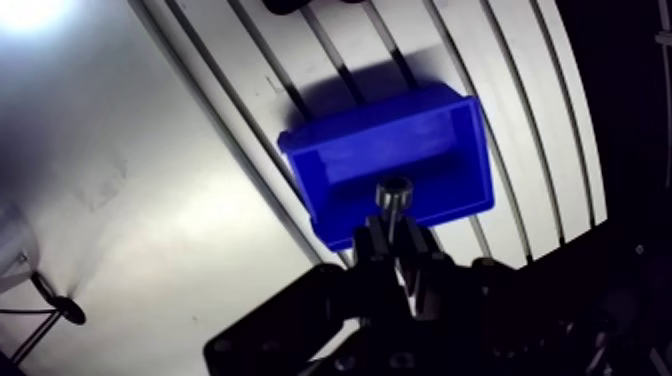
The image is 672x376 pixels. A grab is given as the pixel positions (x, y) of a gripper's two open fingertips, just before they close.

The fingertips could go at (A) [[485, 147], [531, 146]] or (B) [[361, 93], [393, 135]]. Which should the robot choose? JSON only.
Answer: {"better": "B", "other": "finger_hits_object"}

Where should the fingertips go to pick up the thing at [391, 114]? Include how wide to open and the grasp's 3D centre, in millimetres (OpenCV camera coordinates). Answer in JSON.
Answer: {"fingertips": [[399, 133], [415, 79]], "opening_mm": 47, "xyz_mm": [70, -70, 304]}

